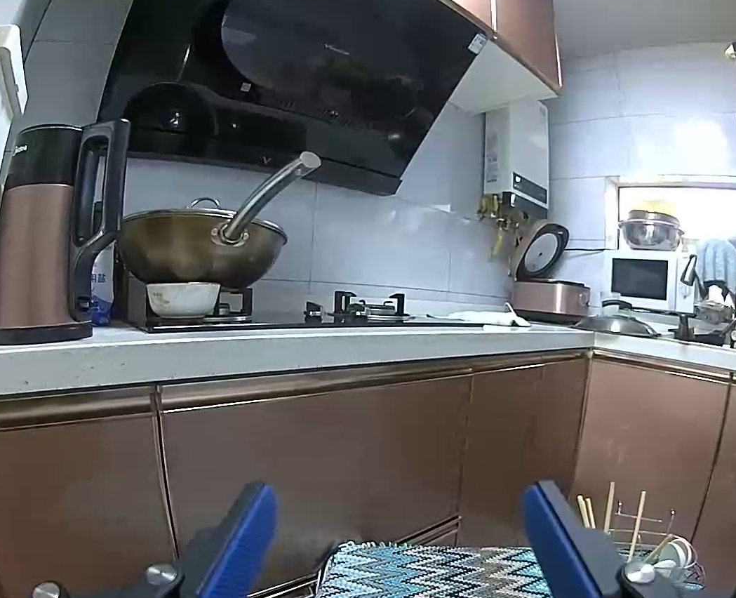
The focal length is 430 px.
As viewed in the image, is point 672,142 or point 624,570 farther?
point 672,142

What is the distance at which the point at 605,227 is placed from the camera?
1.673m

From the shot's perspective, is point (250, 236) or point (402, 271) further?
point (402, 271)

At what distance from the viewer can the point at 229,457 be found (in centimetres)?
49.2

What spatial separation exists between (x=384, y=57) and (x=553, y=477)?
1.218 metres

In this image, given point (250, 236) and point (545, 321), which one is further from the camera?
point (545, 321)

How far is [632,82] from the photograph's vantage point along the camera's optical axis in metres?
1.541

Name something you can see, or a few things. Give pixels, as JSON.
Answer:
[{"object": "holder", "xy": [660, 549]}]

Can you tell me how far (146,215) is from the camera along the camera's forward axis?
60.4cm

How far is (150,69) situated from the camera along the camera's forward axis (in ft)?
2.403

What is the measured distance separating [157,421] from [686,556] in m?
0.633

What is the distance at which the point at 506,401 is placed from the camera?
0.877 metres

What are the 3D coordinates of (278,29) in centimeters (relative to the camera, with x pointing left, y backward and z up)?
(19.0, -75.2, 56.4)

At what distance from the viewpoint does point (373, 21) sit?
2.846 ft

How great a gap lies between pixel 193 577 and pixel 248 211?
21.78 inches

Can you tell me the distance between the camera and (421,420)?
70.7 cm

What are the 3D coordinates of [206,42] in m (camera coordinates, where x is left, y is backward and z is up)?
(0.343, -0.749, 0.554)

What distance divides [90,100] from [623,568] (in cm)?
112.3
